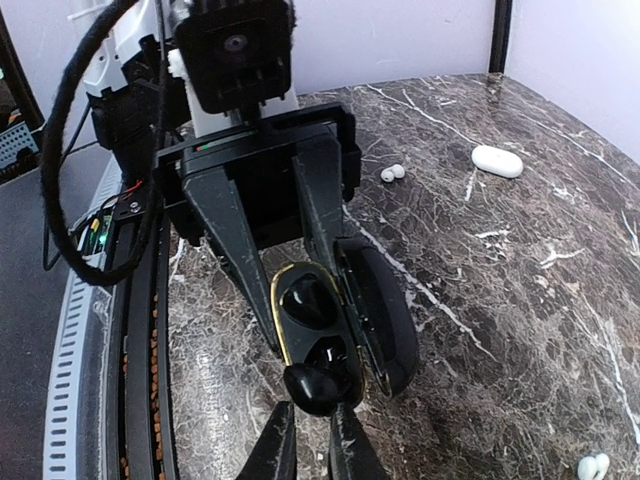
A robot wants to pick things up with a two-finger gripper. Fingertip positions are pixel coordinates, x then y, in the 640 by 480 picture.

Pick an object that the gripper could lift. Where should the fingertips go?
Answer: [[463, 154], [529, 174]]

